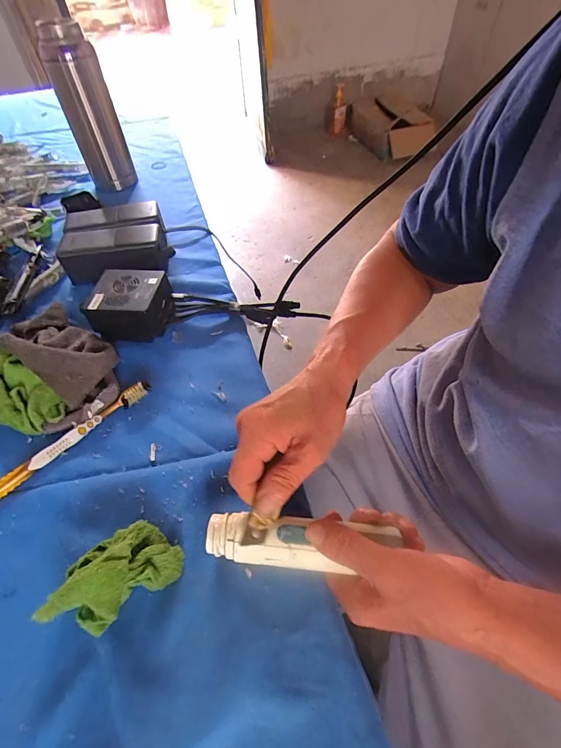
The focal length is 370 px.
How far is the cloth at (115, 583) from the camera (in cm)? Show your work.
Edge pixels: (33, 621), (159, 529)
Actual size ≈ 11.0 cm
Size in the image = √((159 − 33)² + (621 − 529)²) = 156 px
Depth = focal length × actual size ÷ size in the image = 370 × 11.0 ÷ 156 = 26.1 cm
